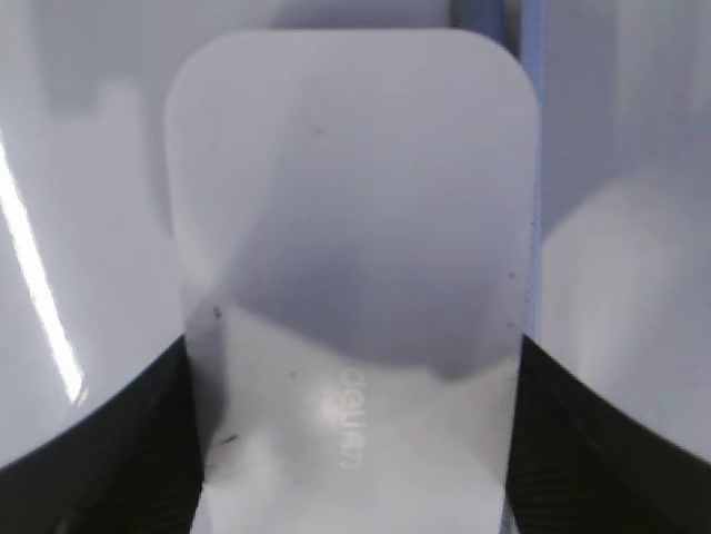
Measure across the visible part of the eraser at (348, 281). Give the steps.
True span ≈ 6.1 cm
Edges: (184, 281), (524, 281)
Apparent span = 524 − 184 = 340 px
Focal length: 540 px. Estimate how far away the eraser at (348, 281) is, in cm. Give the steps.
Distance from the camera = focal length × true span ÷ apparent span = 540 × 6.1 ÷ 340 = 9.7 cm
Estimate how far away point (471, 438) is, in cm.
10.8
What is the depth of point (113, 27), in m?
0.119
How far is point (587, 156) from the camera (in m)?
0.132
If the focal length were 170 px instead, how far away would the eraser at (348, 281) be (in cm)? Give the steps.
Distance from the camera = focal length × true span ÷ apparent span = 170 × 6.1 ÷ 340 = 3.0 cm
